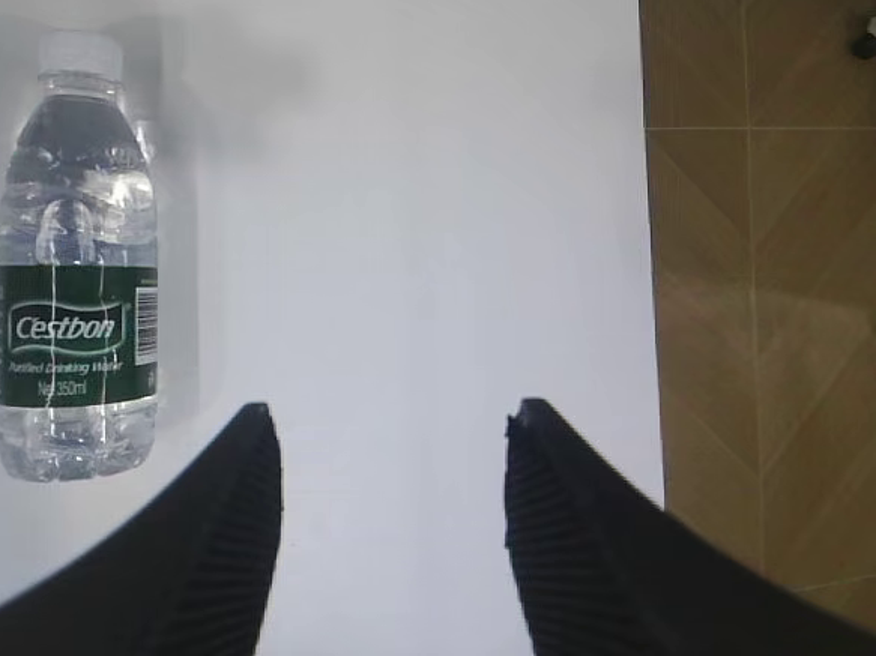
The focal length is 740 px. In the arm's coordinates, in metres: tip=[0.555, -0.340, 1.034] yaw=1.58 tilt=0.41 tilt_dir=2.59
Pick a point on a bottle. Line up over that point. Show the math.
Bottle: pixel (75, 258)
Where the gripper would land: (269, 278)
Error right in the image ~ -0.078 m
Error up in the image ~ 0.015 m
Image right, in the arm's axes = (cos(yaw), sin(yaw)) = (cos(1.58), sin(1.58)) = (-0.009, 1.000)
Image up, in the arm's axes = (-sin(yaw), cos(yaw)) = (-1.000, -0.009)
Move = error right * image right + error up * image up = -0.078 * (-0.009, 1.000) + 0.015 * (-1.000, -0.009) = (-0.014, -0.078) m
Target = tip + move = (0.555, -0.340) + (-0.014, -0.078) = (0.541, -0.418) m
Distance to move = sqrt((-0.014)**2 + (-0.078)**2) = 0.079 m
Lined up before the move (within 0.02 m)? 0.079 >= 0.02, so no
